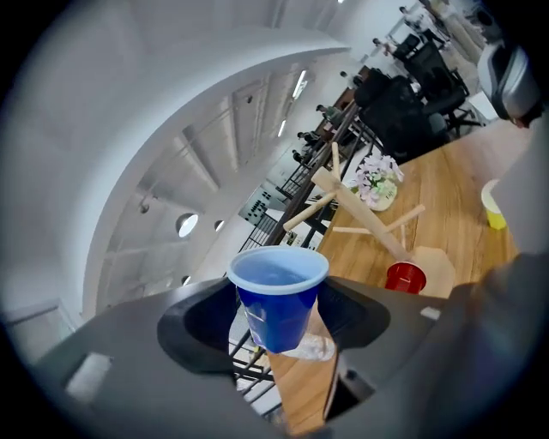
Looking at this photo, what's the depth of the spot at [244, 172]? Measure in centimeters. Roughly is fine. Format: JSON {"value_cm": 648}
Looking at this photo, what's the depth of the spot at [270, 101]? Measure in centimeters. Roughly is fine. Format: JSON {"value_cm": 410}
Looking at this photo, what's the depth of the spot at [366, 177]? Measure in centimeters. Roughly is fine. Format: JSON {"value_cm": 38}
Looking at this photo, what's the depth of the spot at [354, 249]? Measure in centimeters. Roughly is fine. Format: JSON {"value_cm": 43}
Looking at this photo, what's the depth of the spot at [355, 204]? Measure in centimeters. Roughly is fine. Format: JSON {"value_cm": 14}
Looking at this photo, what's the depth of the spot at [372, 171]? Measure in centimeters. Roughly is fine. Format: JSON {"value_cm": 34}
